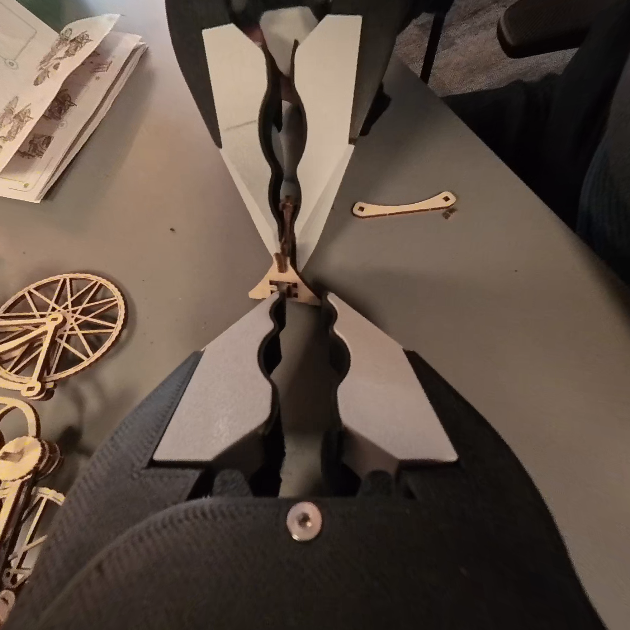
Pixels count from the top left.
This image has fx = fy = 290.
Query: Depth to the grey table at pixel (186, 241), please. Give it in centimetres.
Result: 17.5
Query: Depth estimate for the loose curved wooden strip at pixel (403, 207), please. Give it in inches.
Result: 6.6
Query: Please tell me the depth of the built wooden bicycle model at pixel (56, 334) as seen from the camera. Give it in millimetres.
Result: 147
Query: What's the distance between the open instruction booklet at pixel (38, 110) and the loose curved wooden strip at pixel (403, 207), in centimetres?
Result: 24.3
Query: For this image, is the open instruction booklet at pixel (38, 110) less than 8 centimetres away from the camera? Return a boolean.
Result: False
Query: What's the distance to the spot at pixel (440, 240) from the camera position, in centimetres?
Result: 16.2
